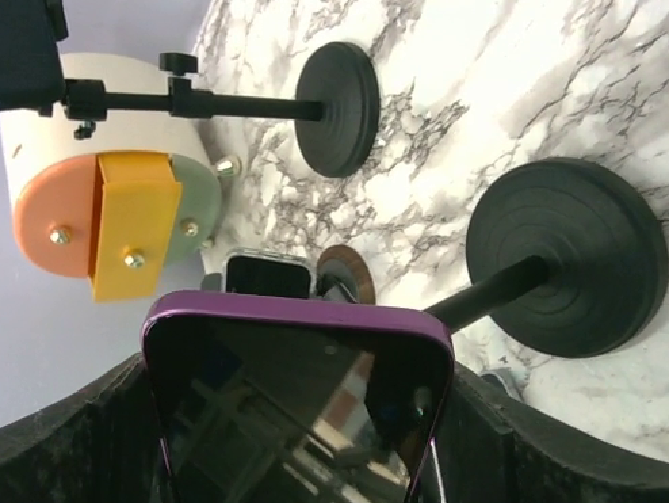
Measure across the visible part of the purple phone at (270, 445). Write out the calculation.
Real span ≈ 6.8 cm
Opposite edges: (163, 436), (421, 460)
Span in pixels = √((421 - 163)² + (460 - 436)²) = 259 px
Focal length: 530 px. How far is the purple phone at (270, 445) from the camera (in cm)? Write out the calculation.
Distance from the camera = focal length · real span / span in pixels = 530 · 6.8 / 259 = 13.9 cm
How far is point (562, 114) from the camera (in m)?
0.294
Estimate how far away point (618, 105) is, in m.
0.267
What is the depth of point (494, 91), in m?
0.328
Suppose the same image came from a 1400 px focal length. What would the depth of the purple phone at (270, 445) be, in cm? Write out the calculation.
Distance from the camera = focal length · real span / span in pixels = 1400 · 6.8 / 259 = 36.8 cm
